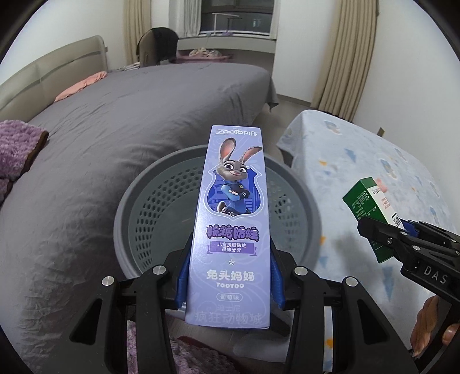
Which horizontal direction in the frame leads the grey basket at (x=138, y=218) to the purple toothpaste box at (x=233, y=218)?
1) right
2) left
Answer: 1
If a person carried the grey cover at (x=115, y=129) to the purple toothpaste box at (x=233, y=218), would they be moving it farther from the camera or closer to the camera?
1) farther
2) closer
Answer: 2
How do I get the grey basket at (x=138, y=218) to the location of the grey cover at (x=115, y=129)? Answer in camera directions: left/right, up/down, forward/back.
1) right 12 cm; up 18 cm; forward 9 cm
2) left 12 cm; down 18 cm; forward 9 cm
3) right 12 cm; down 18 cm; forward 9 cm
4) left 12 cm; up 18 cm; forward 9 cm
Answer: 4
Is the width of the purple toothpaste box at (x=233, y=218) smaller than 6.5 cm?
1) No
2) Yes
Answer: 2
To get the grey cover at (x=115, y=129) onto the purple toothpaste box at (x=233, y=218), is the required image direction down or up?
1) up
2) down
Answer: 2
